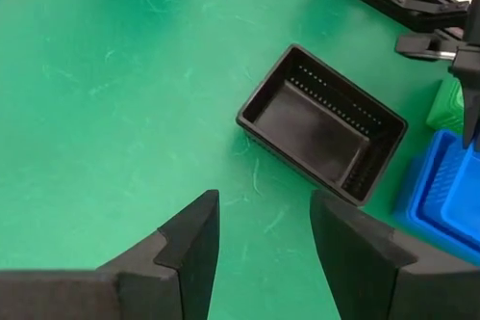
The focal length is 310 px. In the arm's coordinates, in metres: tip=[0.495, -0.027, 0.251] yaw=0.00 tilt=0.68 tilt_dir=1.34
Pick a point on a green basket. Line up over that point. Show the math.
Green basket: at (446, 111)
Where the gripper would land: (205, 234)
Gap right in the image ≈ 0.275 m
Gap up in the image ≈ 0.137 m
Image right, in the arm's axes = (cos(yaw), sin(yaw)) = (cos(0.00), sin(0.00)) = (1.000, 0.000)
Image up, in the arm's axes = (-sin(yaw), cos(yaw)) = (0.000, 1.000)
Move = gap right · image right + gap up · image up = 0.275 · (1.000, 0.000) + 0.137 · (0.000, 1.000) = (0.275, 0.137) m
Goal = tip + move = (0.495, -0.027) + (0.275, 0.137) = (0.770, 0.110) m
Length of the move = √(0.275² + 0.137²) = 0.307 m
Lined up to begin with (within 0.02 m)? 0.307 ≥ 0.02, so no
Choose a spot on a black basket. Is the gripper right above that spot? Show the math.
Black basket: at (312, 117)
Where the gripper would land: (205, 234)
Gap right in the image ≈ 0.125 m
Gap up in the image ≈ 0.138 m
Image right, in the arm's axes = (cos(yaw), sin(yaw)) = (cos(0.00), sin(0.00)) = (1.000, 0.000)
Image up, in the arm's axes = (-sin(yaw), cos(yaw)) = (0.000, 1.000)
Move = gap right · image right + gap up · image up = 0.125 · (1.000, 0.000) + 0.138 · (0.000, 1.000) = (0.125, 0.138) m
Goal = tip + move = (0.495, -0.027) + (0.125, 0.138) = (0.620, 0.111) m
Length of the move = √(0.125² + 0.138²) = 0.186 m
Lined up (within 0.02 m)? 0.186 ≥ 0.02, so no
